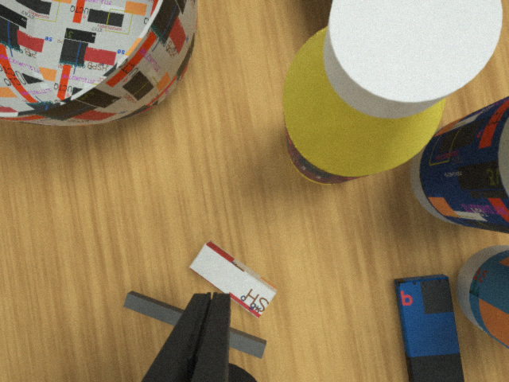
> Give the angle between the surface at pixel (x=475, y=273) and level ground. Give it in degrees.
Approximately 89°.
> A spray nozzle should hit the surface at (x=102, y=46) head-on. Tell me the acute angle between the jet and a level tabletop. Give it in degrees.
Approximately 90°.
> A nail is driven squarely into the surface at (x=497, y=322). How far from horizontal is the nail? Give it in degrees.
Approximately 0°.
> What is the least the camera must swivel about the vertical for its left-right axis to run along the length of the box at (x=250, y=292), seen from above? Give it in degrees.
Approximately 34°.
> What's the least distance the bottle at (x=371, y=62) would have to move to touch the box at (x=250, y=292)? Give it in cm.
Approximately 6.8 centimetres.
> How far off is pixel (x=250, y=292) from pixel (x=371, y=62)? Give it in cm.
Approximately 16.3 centimetres.
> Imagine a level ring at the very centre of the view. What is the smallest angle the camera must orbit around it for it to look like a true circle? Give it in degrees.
Approximately 7°.
